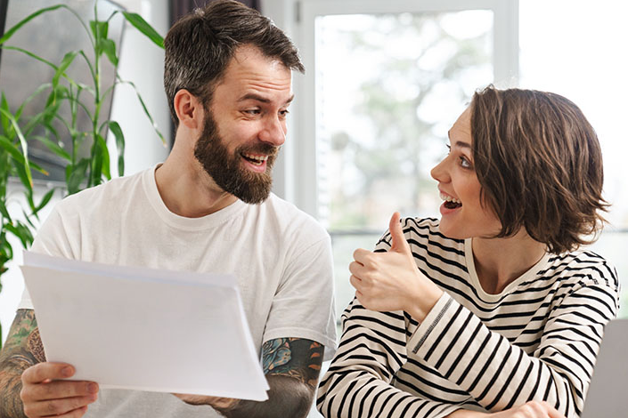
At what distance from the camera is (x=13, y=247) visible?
247 centimetres

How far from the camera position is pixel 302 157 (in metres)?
3.93

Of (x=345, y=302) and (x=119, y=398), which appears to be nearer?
(x=119, y=398)

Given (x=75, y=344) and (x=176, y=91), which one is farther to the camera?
(x=176, y=91)

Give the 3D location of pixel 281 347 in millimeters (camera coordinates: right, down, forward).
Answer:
(-59, 255, 1489)

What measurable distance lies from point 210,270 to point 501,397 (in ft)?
2.12

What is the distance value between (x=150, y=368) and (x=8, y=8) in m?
1.49

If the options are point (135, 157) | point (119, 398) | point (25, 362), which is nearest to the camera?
point (25, 362)

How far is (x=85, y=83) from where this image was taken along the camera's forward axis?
268 cm

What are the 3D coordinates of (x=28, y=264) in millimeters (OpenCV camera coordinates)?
(-356, 69, 1005)

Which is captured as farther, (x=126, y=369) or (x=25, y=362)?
(x=25, y=362)

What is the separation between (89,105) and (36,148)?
1.18ft

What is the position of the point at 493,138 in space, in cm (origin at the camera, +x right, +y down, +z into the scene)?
(31, -12, 142)

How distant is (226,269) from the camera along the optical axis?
1634 mm

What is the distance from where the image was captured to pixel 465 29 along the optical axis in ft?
12.8

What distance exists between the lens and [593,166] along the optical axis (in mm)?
1467

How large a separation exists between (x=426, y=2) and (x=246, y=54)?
241 cm

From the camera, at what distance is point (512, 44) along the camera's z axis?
12.7ft

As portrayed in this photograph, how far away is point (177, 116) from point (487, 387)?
3.05 feet

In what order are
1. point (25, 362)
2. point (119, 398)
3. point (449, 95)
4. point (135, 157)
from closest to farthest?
point (25, 362), point (119, 398), point (135, 157), point (449, 95)

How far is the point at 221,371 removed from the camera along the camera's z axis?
1049 millimetres

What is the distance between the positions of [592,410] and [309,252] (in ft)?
2.56

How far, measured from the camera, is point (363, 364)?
1.38m
